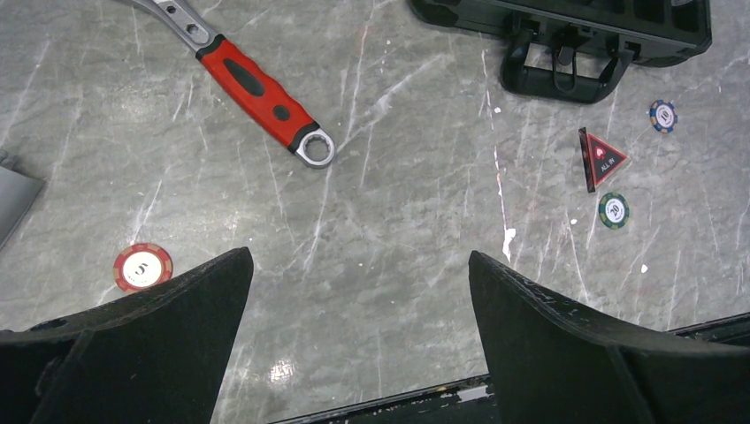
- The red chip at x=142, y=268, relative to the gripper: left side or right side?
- The side of the gripper that the red chip at x=142, y=268 is on is the left.
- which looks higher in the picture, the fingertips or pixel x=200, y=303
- The fingertips are higher in the picture.
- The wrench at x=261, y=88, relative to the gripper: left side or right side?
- The side of the gripper that the wrench at x=261, y=88 is on is the left.
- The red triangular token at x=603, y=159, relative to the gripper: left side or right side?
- The side of the gripper that the red triangular token at x=603, y=159 is on is the right.
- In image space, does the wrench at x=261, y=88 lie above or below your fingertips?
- The wrench at x=261, y=88 appears above the fingertips in the camera image.
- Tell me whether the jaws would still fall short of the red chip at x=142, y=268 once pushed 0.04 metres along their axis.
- yes
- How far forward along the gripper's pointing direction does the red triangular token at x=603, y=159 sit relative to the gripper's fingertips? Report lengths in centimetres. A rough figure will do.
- The approach depth from the fingertips to the red triangular token at x=603, y=159 is about 23 centimetres.
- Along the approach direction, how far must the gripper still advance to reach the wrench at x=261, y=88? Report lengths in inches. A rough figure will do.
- To be level with the wrench at x=261, y=88, the gripper must still advance 8 inches.
